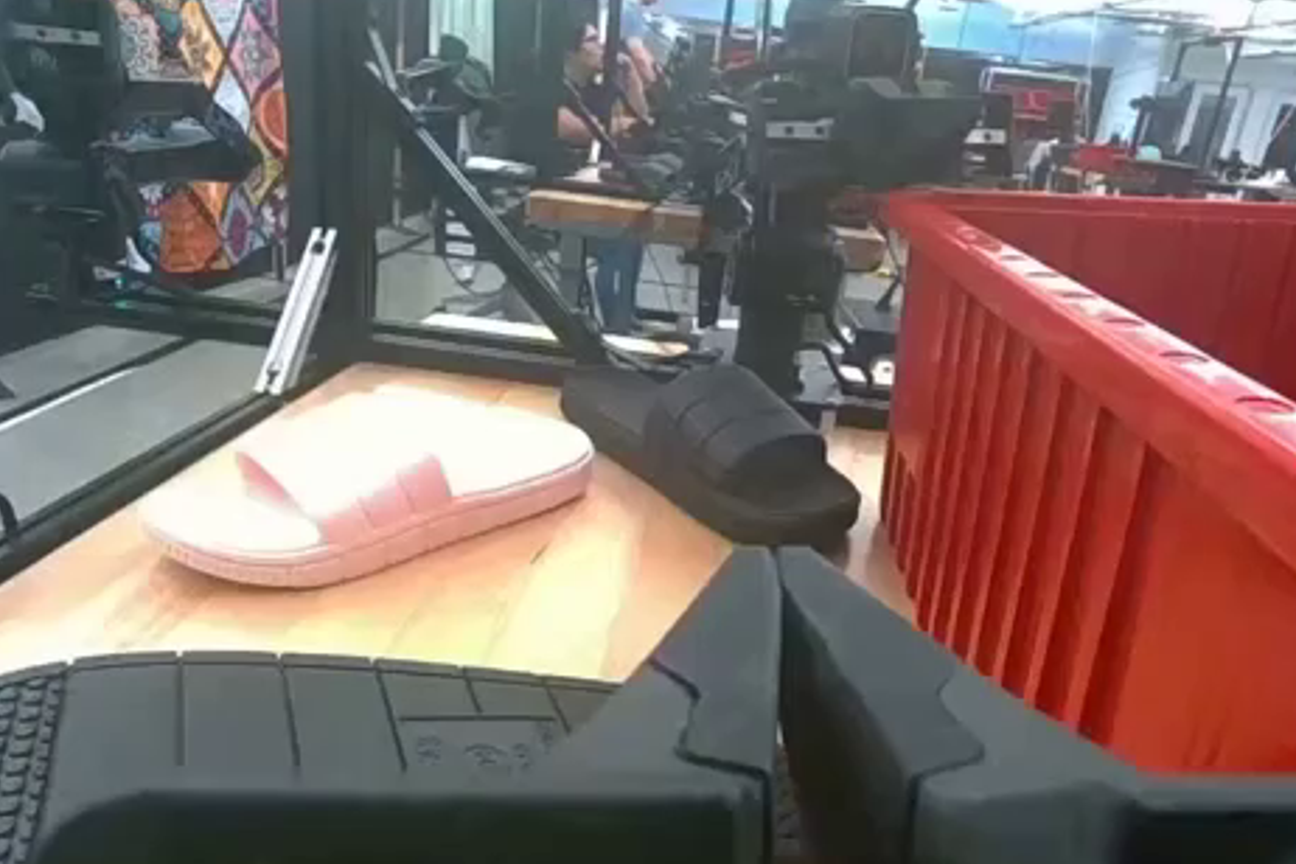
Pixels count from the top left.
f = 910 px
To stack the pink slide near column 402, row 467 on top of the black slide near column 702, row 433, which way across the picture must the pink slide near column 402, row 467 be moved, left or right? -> right
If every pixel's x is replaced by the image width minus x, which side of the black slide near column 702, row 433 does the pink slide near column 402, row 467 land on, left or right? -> right
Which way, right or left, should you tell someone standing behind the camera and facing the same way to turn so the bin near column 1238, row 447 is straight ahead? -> right
